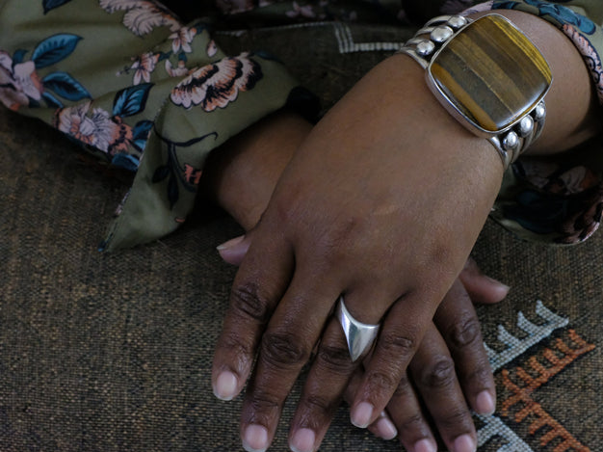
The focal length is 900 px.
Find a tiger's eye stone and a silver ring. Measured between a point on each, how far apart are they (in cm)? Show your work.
Tiger's eye stone: at (491, 73), depth ≈ 31.0 cm
Silver ring: at (355, 332), depth ≈ 31.5 cm
Gap across the image ≈ 10.1 cm
Depth gap = 31.5 − 31.0 = 0.5 cm
Distance = √(gap across the image² + depth gap²) = √(10.1² + 0.5²) = 10.1 cm
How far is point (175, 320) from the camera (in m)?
0.38
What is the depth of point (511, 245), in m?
0.41
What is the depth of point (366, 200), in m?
0.30
